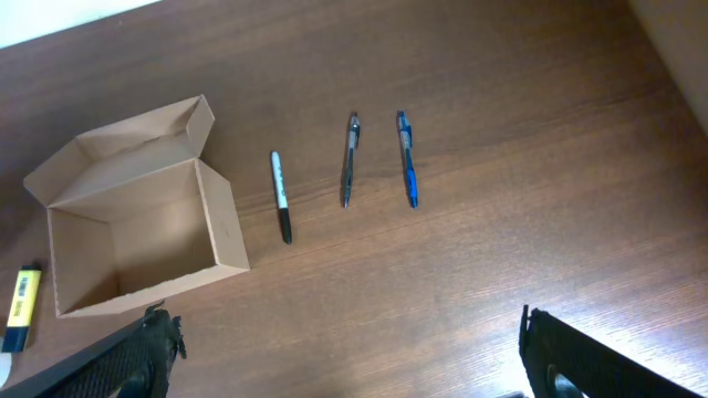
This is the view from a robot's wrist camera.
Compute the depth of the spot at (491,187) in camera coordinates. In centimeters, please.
About 49.4 centimeters.
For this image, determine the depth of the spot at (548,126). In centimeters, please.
About 50.9 centimeters.
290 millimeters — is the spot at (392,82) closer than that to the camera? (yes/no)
No.
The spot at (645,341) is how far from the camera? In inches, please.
About 17.1 inches.
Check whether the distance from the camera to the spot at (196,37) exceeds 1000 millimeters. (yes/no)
No.
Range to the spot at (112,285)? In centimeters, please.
About 48.4 centimeters.
